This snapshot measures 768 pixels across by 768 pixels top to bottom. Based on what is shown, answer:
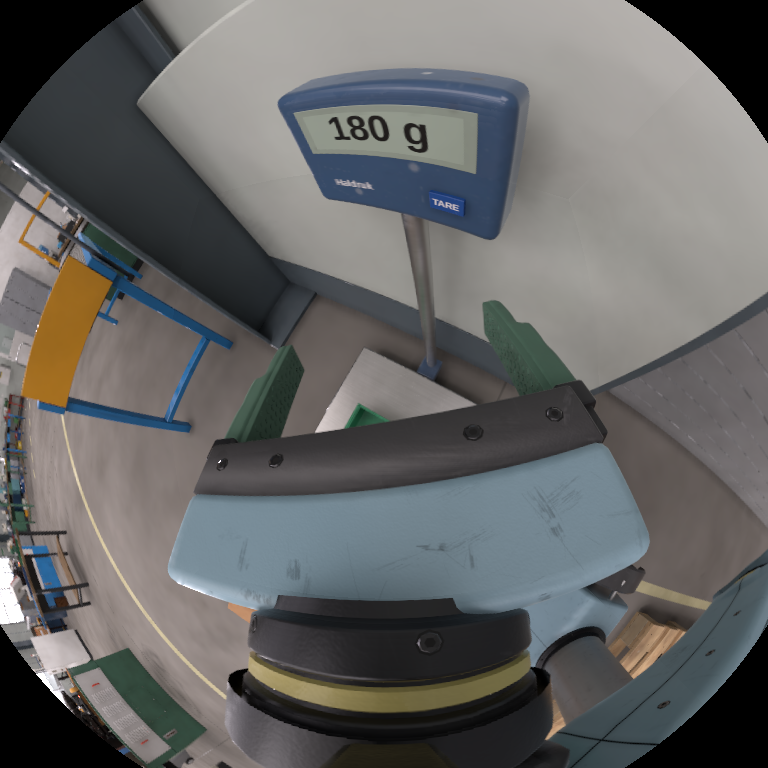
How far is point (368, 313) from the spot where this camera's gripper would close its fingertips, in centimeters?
87.8

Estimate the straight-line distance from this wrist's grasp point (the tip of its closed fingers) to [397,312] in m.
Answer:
0.714

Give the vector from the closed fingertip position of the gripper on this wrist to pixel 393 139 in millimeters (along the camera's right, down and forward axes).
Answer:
(6, -170, 7)

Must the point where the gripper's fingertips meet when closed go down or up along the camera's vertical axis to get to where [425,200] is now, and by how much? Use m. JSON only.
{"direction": "up", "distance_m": 0.146}

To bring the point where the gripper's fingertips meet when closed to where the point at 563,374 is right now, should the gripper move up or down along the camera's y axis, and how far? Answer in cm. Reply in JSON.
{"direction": "down", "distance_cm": 2.3}

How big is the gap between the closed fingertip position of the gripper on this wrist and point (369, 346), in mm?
847

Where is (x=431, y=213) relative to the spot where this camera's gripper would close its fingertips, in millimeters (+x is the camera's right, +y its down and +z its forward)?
(45, -140, 78)

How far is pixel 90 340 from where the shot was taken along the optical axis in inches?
67.01

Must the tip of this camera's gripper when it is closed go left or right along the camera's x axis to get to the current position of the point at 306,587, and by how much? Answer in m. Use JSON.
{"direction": "left", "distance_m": 0.016}

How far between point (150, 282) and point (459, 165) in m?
2.444

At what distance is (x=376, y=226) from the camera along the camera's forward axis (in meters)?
0.471

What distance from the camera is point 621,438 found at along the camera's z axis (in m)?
0.723

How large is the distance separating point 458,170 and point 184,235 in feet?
2.697

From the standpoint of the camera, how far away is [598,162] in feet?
0.468

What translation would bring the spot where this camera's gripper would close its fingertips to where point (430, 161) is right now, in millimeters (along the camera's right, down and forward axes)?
(36, -152, 16)

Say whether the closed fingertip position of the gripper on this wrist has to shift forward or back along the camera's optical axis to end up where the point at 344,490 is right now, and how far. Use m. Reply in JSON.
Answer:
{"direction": "back", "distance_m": 0.095}

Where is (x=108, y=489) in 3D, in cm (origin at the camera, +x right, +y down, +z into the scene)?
(-205.2, 78.6, 117.5)

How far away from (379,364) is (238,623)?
4.574 feet

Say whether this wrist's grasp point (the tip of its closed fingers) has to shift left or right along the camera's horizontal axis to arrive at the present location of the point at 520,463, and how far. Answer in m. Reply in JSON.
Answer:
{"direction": "right", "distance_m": 0.026}

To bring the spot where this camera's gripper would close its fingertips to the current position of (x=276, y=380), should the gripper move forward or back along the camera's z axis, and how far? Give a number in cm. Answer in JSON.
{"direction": "back", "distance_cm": 2.2}
